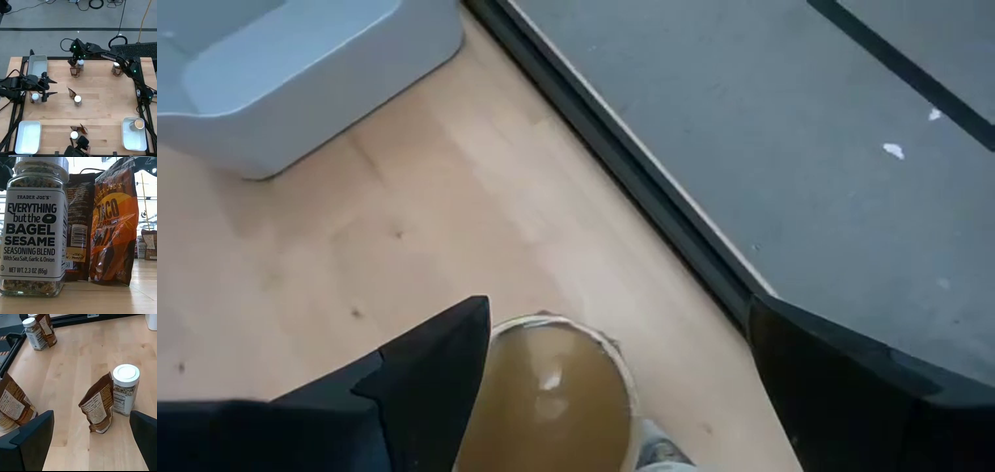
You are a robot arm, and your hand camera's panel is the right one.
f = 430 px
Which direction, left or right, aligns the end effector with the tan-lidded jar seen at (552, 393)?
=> Left, judging by the image.
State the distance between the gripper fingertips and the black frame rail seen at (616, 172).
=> 5.9 inches.
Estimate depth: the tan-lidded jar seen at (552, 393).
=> About 4.8 inches from the camera.
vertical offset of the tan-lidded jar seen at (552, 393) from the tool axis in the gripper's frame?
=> 1.1 inches down in the tool frame.
